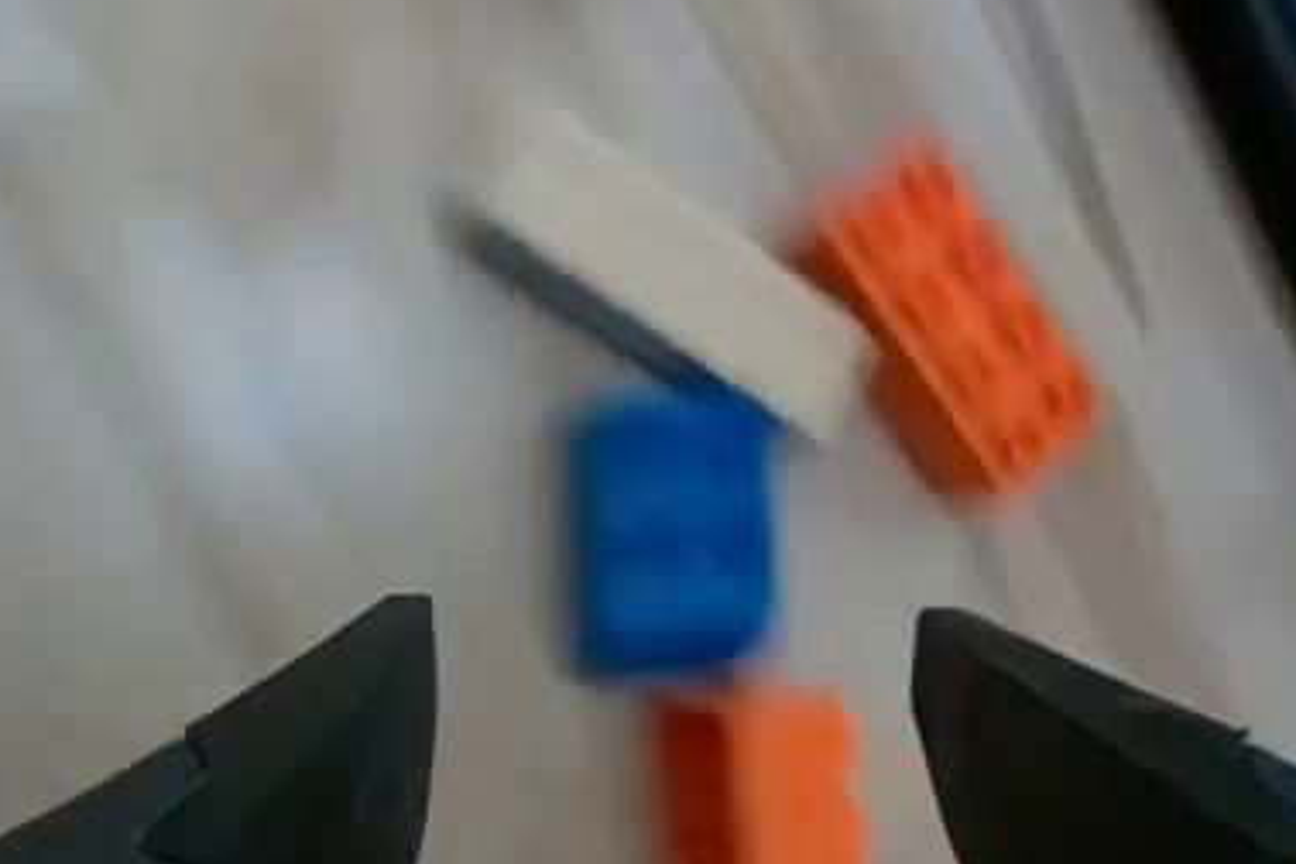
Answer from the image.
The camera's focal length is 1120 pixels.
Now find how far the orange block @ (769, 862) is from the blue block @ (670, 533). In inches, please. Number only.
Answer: 2.1
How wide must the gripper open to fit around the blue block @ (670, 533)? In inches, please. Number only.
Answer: 1.4
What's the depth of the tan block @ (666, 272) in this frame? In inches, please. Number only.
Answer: 7.5
